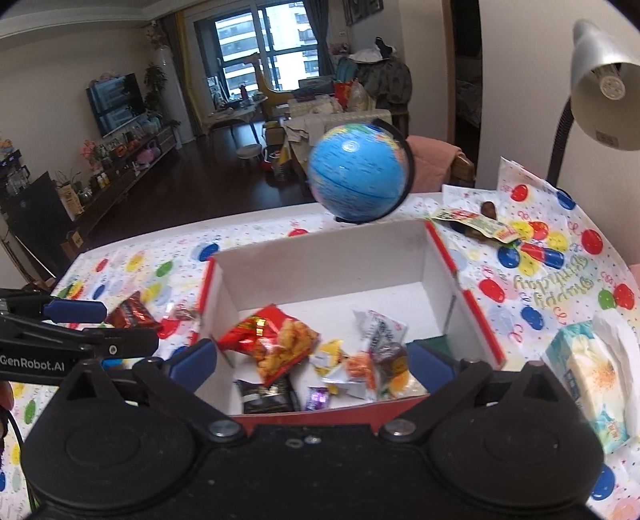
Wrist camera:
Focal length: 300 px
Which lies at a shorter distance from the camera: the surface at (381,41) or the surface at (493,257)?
surface at (493,257)
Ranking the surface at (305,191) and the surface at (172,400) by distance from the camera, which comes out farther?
surface at (305,191)
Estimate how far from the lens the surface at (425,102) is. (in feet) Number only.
5.6
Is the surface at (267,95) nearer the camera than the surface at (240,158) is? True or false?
False
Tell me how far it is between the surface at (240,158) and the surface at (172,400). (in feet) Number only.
10.2
